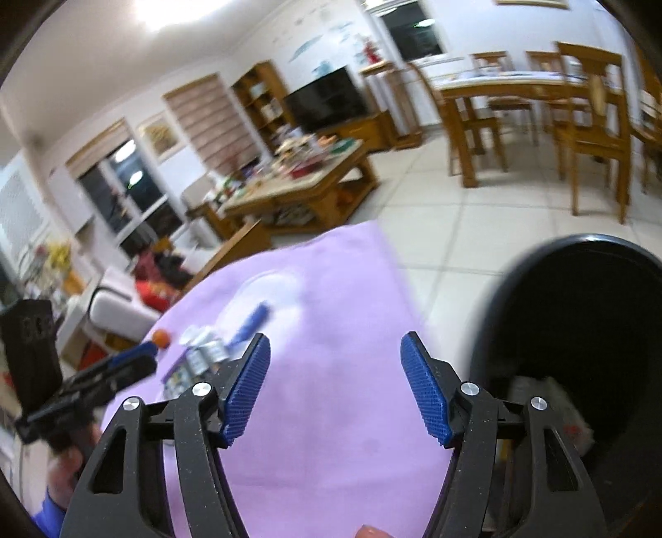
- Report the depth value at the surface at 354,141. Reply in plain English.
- The camera depth at the surface at 354,141 is 1.97 meters.
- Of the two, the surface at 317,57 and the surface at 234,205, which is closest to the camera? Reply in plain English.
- In the depth comparison of the surface at 317,57 and the surface at 234,205, the closer one is the surface at 234,205.
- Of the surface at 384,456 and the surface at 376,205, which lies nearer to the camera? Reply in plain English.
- Looking at the surface at 384,456 and the surface at 376,205, the camera sits closer to the surface at 384,456.
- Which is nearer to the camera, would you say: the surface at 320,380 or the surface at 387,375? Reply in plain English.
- Of the surface at 320,380 and the surface at 387,375, the one in front from the camera's view is the surface at 387,375.
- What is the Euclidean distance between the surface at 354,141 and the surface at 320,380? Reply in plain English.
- Between the surface at 354,141 and the surface at 320,380, the distance is 2.16 meters.
